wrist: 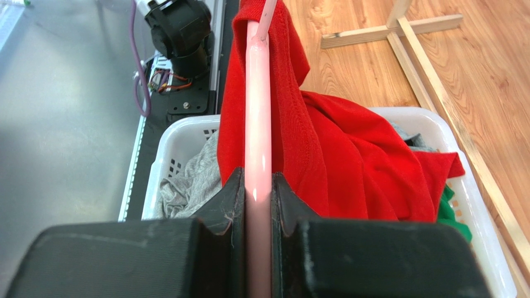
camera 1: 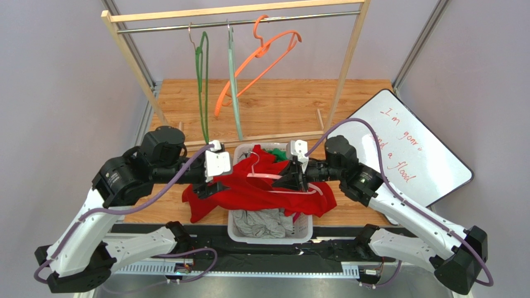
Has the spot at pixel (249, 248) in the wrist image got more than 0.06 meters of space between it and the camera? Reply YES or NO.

YES

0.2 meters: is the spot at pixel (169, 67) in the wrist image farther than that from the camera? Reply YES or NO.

YES

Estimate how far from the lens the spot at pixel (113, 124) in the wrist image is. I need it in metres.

0.459

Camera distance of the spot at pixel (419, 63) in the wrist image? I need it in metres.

0.435

